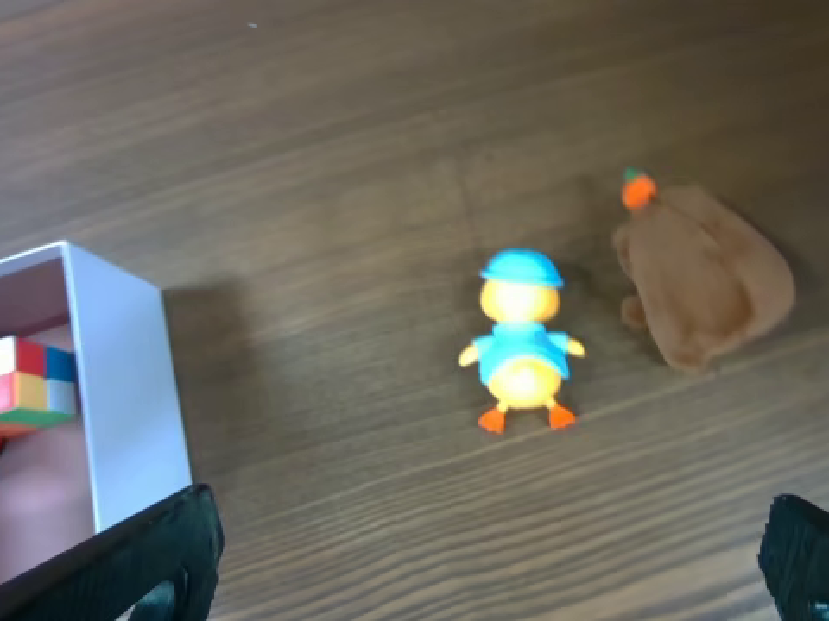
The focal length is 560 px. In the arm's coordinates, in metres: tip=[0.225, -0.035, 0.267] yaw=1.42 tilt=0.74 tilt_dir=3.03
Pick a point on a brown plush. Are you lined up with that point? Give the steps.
Brown plush: pixel (707, 269)
Going straight down, the gripper lands at: (517, 494)
Error right in the picture ≈ 0.108 m
Error up in the picture ≈ 0.122 m
Picture right, in the arm's axes = (cos(yaw), sin(yaw)) = (cos(1.42), sin(1.42)) = (0.150, 0.989)
Picture up, in the arm's axes = (-sin(yaw), cos(yaw)) = (-0.989, 0.150)
Move = error right × picture right + error up × picture up = 0.108 × (0.150, 0.989) + 0.122 × (-0.989, 0.150) = (-0.104, 0.125) m
Target = tip + move = (0.225, -0.035) + (-0.104, 0.125) = (0.121, 0.090) m
Length of the move = √((-0.104)² + 0.125²) = 0.163 m
Lined up (within 0.02 m)? 0.163 ≥ 0.02, so no
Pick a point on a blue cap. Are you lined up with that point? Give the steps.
Blue cap: pixel (518, 266)
Going straight down, the gripper lands at: (517, 494)
Error right in the picture ≈ 0.002 m
Error up in the picture ≈ 0.138 m
Picture right, in the arm's axes = (cos(yaw), sin(yaw)) = (cos(1.42), sin(1.42)) = (0.150, 0.989)
Picture up, in the arm's axes = (-sin(yaw), cos(yaw)) = (-0.989, 0.150)
Move = error right × picture right + error up × picture up = 0.002 × (0.150, 0.989) + 0.138 × (-0.989, 0.150) = (-0.136, 0.023) m
Target = tip + move = (0.225, -0.035) + (-0.136, 0.023) = (0.089, -0.012) m
Length of the move = √((-0.136)² + 0.023²) = 0.138 m
Lined up (within 0.02 m)? 0.138 ≥ 0.02, so no
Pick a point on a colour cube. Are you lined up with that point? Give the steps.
Colour cube: pixel (12, 373)
Going straight down, the gripper lands at: (517, 494)
Error right in the picture ≈ -0.319 m
Error up in the picture ≈ 0.069 m
Picture right, in the arm's axes = (cos(yaw), sin(yaw)) = (cos(1.42), sin(1.42)) = (0.150, 0.989)
Picture up, in the arm's axes = (-sin(yaw), cos(yaw)) = (-0.989, 0.150)
Move = error right × picture right + error up × picture up = -0.319 × (0.150, 0.989) + 0.069 × (-0.989, 0.150) = (-0.116, -0.305) m
Target = tip + move = (0.225, -0.035) + (-0.116, -0.305) = (0.109, -0.340) m
Length of the move = √((-0.116)² + (-0.305)²) = 0.326 m
Lined up (within 0.02 m)? 0.326 ≥ 0.02, so no
